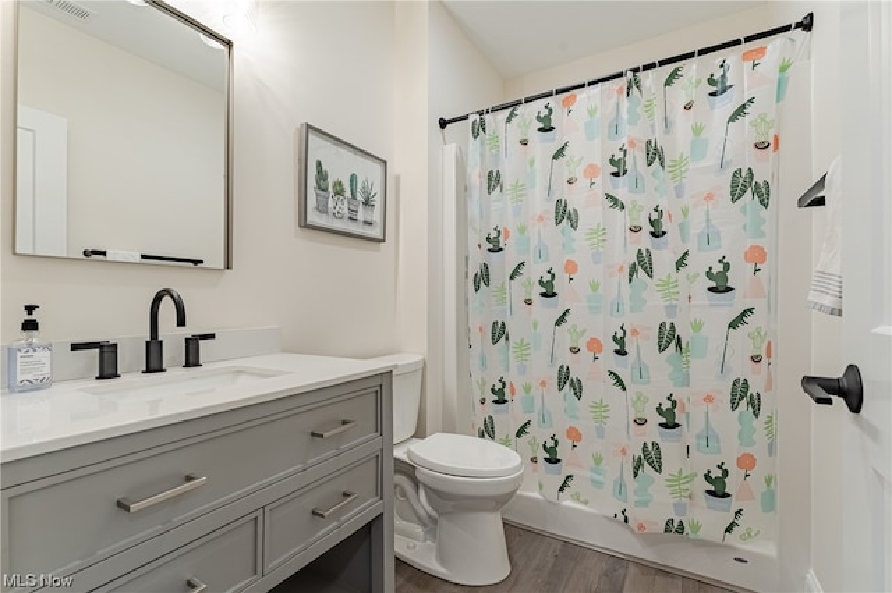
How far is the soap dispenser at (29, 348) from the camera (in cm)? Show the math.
Edges: (28, 304), (28, 391)
True span ~ 18.6 cm
Apparent span = 391 - 304 = 87 px
Focal length ~ 430 px
Depth = focal length * true span / apparent span = 430 * 18.6 / 87 = 91.9 cm
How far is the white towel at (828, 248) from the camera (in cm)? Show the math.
Edges: (834, 160), (834, 316)
True span ~ 34.0 cm
Apparent span = 316 - 160 = 156 px
Depth = focal length * true span / apparent span = 430 * 34.0 / 156 = 93.7 cm
